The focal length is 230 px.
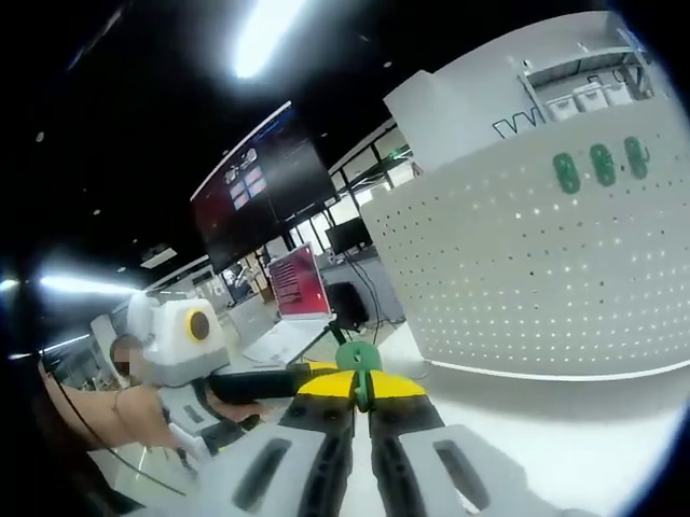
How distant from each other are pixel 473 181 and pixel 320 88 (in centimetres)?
270.1

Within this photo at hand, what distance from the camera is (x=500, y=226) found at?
0.803ft

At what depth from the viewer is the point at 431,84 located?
2071 millimetres

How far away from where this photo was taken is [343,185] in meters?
5.038

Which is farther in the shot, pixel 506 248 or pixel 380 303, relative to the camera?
pixel 380 303

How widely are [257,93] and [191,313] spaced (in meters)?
2.548

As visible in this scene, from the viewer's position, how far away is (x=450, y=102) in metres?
2.070

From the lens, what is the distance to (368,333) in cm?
262.9

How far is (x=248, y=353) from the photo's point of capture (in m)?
0.722

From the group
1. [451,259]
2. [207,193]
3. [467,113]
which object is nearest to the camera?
[451,259]

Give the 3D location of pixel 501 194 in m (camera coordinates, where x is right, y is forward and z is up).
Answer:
(0.171, 0.225, 0.084)

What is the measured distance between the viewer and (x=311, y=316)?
0.768 m

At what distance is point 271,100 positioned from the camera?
1913 mm

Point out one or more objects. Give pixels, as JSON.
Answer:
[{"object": "hook assembly", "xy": [358, 358]}]

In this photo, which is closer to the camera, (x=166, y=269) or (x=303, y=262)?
(x=303, y=262)

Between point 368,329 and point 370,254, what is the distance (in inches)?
35.52

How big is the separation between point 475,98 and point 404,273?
2.738m

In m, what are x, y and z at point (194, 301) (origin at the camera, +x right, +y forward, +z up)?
(-0.135, 0.150, -0.030)
